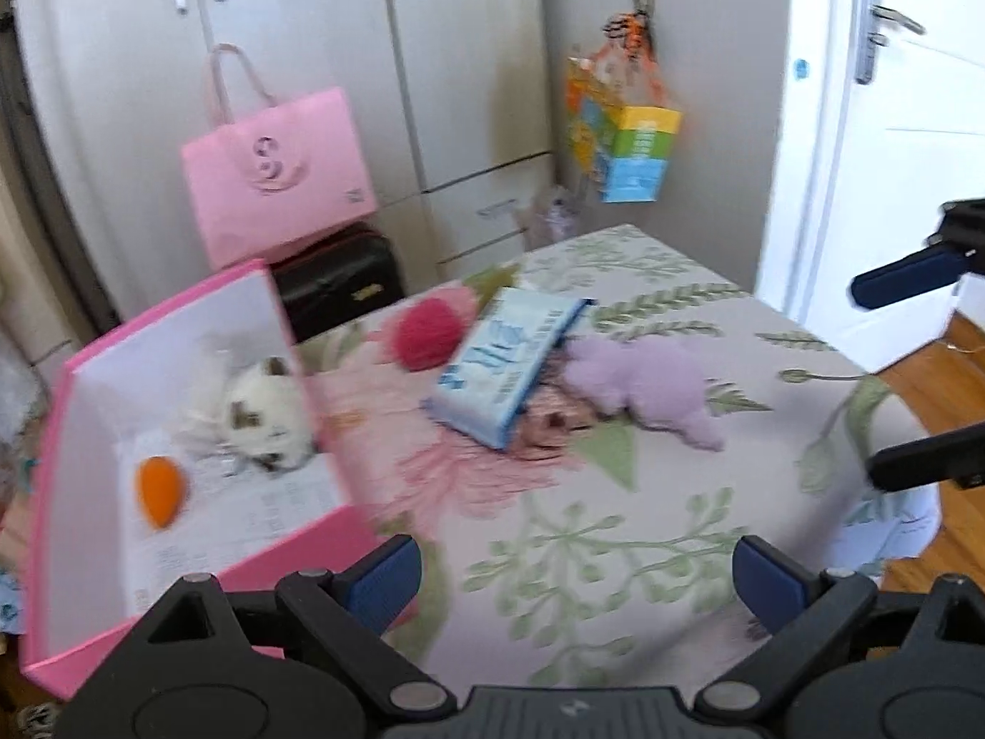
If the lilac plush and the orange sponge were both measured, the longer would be the lilac plush.
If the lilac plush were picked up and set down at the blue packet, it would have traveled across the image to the left.
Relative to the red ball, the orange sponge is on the left in the image.
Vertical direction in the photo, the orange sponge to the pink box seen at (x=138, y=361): up.
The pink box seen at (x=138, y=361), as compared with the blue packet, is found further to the left in the image.
